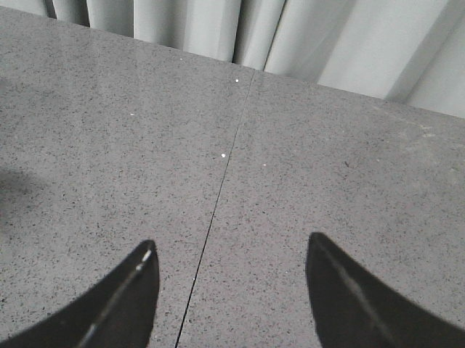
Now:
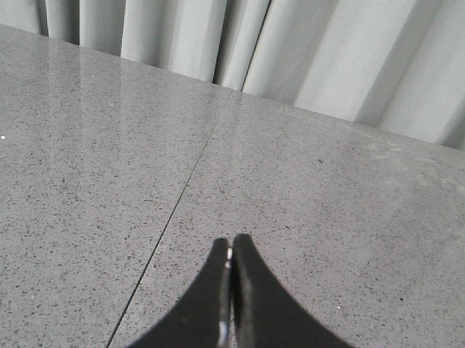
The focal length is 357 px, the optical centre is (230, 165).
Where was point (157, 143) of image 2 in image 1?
[181, 163]
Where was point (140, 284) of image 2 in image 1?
[178, 343]
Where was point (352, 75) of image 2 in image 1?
[386, 51]
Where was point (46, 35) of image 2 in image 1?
[53, 15]
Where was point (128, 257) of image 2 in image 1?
[166, 313]
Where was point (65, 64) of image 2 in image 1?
[78, 59]
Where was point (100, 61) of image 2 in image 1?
[114, 48]
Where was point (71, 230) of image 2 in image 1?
hidden
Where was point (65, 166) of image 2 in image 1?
[96, 206]
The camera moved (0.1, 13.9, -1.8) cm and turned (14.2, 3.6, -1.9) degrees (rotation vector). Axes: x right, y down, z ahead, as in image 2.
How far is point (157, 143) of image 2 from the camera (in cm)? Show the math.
In image 1: (181, 163)
Lens distortion: small
With the camera's turn undone = (181, 163) rotated by (-14.2, -3.6, 1.9) degrees = (155, 252)
Parallax in y = 252 - 143 = 109 px
Pixels from centre = 252 - 165 = 87 px
Depth = (focal length * move down - pixels from centre * move ahead) / parallax = (357 * 13.9 - 87 * (-1.8)) / 109 = (4962.3 - (-156.6)) / 109 = 5118.9 / 109 = 47.0 cm
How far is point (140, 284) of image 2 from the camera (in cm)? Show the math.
In image 1: (178, 343)
Lens distortion: small
With the camera's turn undone = (178, 343) rotated by (-14.2, -3.6, 1.9) degrees = (134, 473)
Parallax in y = 473 - 284 = 189 px
Pixels from centre = 473 - 165 = 308 px
Depth = (focal length * move down - pixels from centre * move ahead) / parallax = (357 * 13.9 - 308 * (-1.8)) / 189 = (4962.3 - (-554.4)) / 189 = 5516.7 / 189 = 29.2 cm
